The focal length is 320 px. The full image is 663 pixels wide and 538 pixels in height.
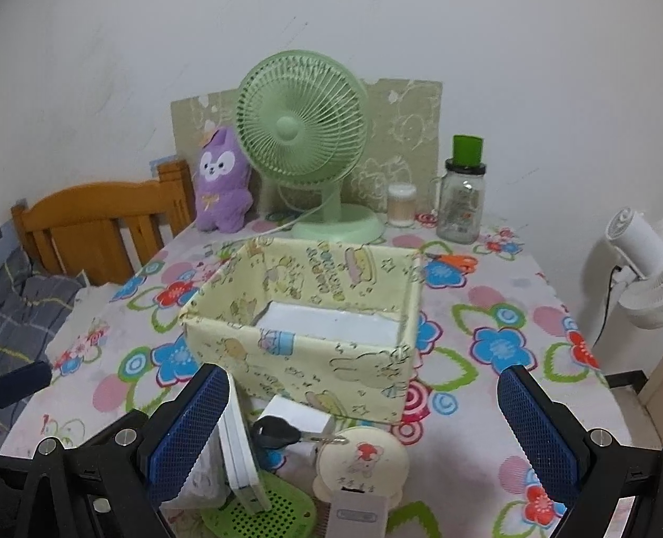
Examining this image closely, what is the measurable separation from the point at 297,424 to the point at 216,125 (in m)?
0.63

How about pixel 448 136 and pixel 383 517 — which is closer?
pixel 383 517

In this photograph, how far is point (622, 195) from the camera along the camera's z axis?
21.54 inches

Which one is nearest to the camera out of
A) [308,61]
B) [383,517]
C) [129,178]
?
[383,517]

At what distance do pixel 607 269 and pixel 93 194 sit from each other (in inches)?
57.01

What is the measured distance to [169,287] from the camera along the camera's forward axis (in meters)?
0.48

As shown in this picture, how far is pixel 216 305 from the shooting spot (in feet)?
0.99

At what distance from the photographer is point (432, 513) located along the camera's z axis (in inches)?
7.19

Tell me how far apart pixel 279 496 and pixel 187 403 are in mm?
178

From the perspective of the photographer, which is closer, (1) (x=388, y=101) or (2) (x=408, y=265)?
(2) (x=408, y=265)

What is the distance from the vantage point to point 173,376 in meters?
0.32

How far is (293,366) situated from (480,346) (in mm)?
215

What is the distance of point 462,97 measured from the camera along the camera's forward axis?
535 mm

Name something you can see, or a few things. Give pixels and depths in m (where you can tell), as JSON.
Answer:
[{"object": "white block", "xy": [294, 414], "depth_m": 0.250}, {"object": "yellow cartoon-print box", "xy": [307, 330]}, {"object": "cream round case", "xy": [362, 465], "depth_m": 0.221}, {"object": "green perforated disc", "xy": [260, 515], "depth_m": 0.186}, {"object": "white fan", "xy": [654, 272]}]

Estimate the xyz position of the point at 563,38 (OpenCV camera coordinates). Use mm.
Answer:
(462, -489, 409)

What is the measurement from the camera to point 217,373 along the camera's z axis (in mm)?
101

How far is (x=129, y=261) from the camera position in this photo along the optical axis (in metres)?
0.86

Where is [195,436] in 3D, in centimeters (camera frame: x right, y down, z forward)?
(-4.2, 4.9, 8.2)
